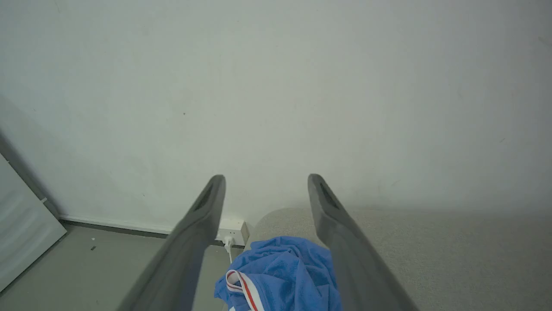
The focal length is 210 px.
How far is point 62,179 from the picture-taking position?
2.764 feet

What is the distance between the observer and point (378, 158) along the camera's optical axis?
522 millimetres

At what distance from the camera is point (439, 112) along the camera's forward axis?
0.436 m

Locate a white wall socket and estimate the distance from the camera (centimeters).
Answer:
[230, 226], 75.6 centimeters

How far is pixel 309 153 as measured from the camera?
555mm

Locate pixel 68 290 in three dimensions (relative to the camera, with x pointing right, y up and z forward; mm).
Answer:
(-786, -536, 768)

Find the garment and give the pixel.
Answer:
(280, 276)

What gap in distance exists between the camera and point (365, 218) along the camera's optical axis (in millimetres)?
445

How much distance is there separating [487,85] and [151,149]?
0.838m

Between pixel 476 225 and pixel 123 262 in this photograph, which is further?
pixel 123 262

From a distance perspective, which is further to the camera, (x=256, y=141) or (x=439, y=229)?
(x=256, y=141)

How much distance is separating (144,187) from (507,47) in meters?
1.025

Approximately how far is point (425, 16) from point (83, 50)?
0.758 m

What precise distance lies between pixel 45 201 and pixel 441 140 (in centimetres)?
149.9

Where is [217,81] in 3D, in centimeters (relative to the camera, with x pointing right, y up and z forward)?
(-13.2, 16.1, 49.6)

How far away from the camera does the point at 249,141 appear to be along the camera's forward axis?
57.5 cm

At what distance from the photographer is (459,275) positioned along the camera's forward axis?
313 mm

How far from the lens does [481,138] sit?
1.452ft

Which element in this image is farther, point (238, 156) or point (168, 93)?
point (238, 156)
